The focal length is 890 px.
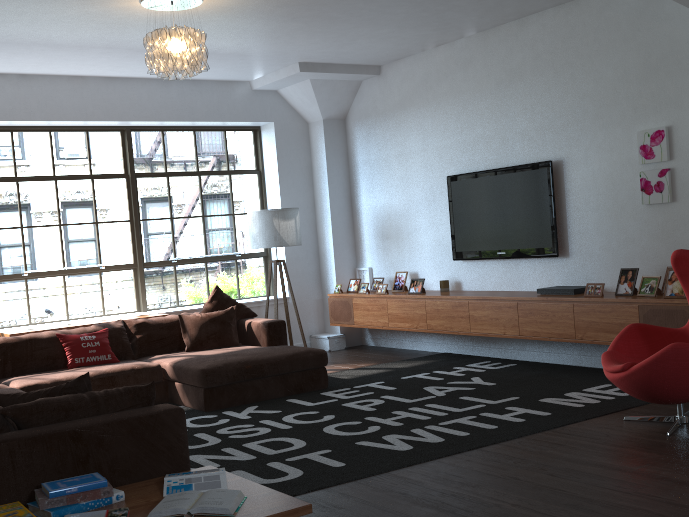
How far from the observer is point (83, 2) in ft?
20.0

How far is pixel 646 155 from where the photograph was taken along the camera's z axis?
6747mm

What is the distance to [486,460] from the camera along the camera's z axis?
15.5 feet

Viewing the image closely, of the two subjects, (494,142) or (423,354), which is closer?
(494,142)

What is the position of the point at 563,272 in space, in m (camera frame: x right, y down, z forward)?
(1.85, 0.12, 7.54)

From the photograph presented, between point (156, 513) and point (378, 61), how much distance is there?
665 centimetres

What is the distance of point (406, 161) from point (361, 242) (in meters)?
1.20

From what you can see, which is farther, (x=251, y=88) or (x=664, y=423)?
(x=251, y=88)

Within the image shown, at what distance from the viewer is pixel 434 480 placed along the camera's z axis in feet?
14.5

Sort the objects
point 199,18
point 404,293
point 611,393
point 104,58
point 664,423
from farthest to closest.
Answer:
point 404,293
point 104,58
point 199,18
point 611,393
point 664,423

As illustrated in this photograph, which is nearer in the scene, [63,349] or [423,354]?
[63,349]

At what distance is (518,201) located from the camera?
307 inches

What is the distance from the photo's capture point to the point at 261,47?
314 inches

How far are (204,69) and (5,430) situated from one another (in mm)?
3317

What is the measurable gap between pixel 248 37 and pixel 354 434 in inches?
146

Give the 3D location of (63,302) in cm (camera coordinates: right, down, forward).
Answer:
(-280, 44, 879)

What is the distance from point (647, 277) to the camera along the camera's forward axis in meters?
6.56

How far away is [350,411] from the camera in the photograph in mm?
6266

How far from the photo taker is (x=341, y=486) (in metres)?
4.43

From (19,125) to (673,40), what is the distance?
5864 millimetres

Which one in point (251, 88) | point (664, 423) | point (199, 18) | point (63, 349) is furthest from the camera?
point (251, 88)

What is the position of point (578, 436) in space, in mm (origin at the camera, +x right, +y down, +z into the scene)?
(1338, 1018, 5073)

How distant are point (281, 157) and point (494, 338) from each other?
3205 millimetres
